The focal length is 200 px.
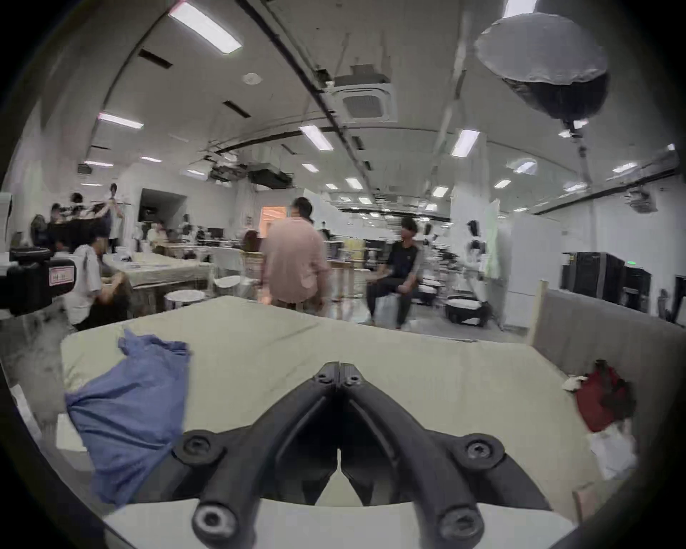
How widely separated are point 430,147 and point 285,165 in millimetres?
5474

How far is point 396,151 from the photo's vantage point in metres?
6.48

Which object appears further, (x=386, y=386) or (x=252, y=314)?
(x=252, y=314)

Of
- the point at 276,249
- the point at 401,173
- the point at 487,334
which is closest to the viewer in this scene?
the point at 276,249

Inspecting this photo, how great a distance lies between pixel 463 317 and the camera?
252.1 cm

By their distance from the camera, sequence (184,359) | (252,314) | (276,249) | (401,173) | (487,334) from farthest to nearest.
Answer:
(401,173)
(487,334)
(276,249)
(252,314)
(184,359)

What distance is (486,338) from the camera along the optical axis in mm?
2025

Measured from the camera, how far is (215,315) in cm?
92.1

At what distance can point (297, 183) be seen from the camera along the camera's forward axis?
24.982 ft

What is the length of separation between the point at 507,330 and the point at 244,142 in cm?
715.7

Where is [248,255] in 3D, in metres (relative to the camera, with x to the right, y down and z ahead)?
(-1.113, -0.224, 2.217)

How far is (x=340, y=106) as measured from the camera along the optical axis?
256.9cm

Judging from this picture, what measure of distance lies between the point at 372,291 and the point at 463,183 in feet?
16.73

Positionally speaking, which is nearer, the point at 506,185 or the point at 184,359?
the point at 184,359

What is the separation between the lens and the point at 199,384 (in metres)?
0.41

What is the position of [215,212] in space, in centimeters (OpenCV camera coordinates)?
(-471.0, -231.1, 638.1)

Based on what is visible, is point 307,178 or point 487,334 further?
point 307,178

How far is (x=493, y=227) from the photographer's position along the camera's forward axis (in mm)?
2969

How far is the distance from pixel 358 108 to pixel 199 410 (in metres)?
3.82

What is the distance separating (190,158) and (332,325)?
819.2 cm

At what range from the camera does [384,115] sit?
8.864ft

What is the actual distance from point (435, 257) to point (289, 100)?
550.8 centimetres

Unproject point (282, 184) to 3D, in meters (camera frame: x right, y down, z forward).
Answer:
(-2.255, -3.351, 6.848)
